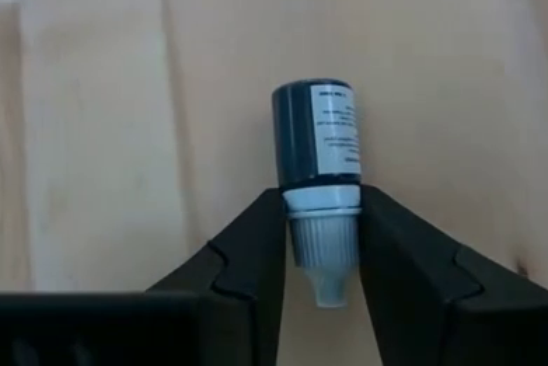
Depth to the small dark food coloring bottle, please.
about 9.3 centimeters

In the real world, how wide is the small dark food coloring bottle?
about 1.6 centimeters

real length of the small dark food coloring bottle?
about 4.6 centimeters

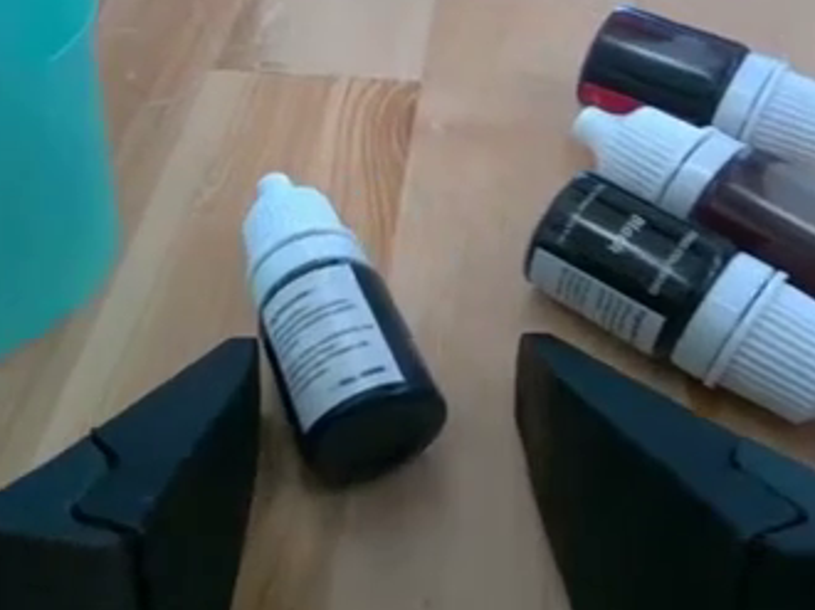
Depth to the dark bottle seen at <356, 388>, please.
about 9.4 centimeters

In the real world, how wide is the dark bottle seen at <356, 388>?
about 1.8 centimeters

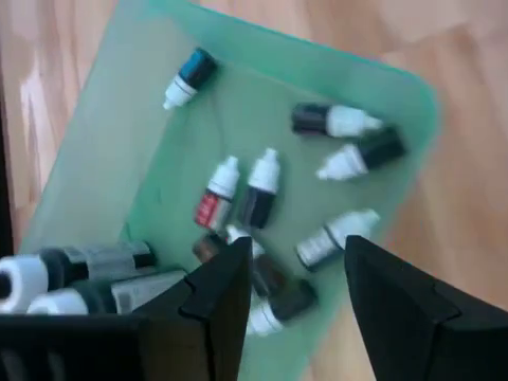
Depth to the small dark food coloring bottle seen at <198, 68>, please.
about 23.0 centimeters

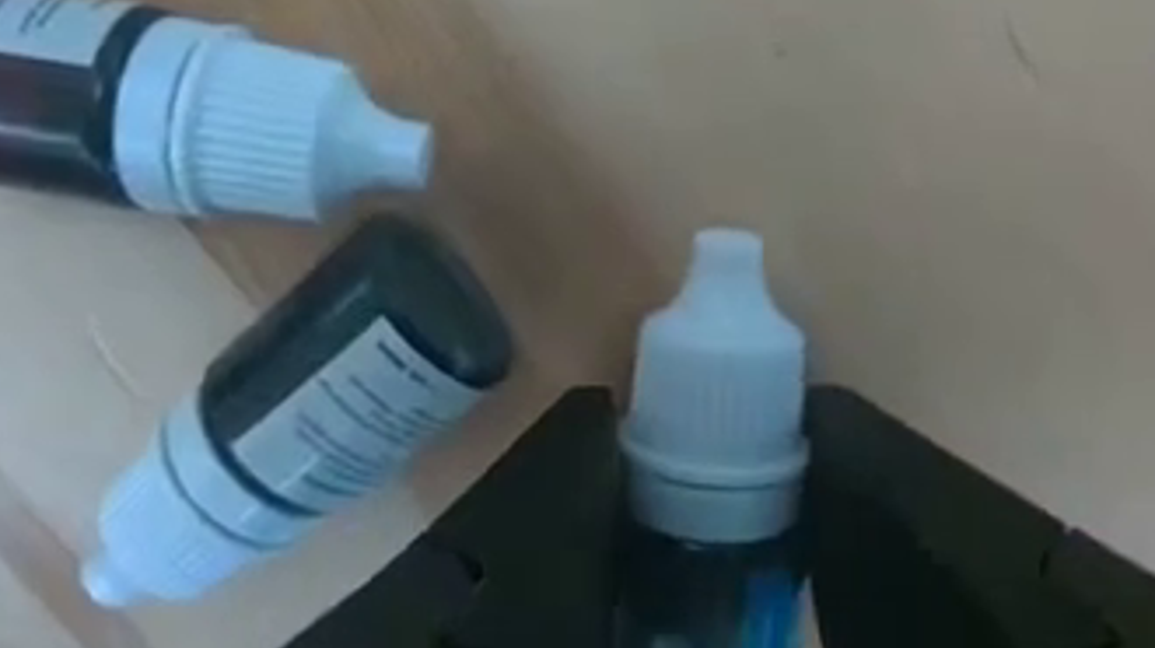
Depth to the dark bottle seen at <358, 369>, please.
about 10.3 centimeters

